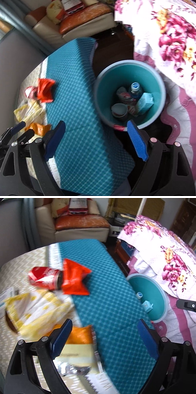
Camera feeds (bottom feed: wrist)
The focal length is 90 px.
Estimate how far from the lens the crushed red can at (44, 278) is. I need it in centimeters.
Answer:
Looks like 19.8 centimeters.
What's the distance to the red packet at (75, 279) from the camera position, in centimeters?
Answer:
Roughly 21.6 centimeters from the viewpoint.
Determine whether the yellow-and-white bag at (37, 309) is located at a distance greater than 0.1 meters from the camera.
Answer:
Yes.
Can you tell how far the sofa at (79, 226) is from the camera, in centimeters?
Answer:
That's 78.6 centimeters.
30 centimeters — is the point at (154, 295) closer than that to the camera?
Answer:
No.
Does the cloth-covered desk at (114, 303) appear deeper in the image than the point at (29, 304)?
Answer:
Yes.
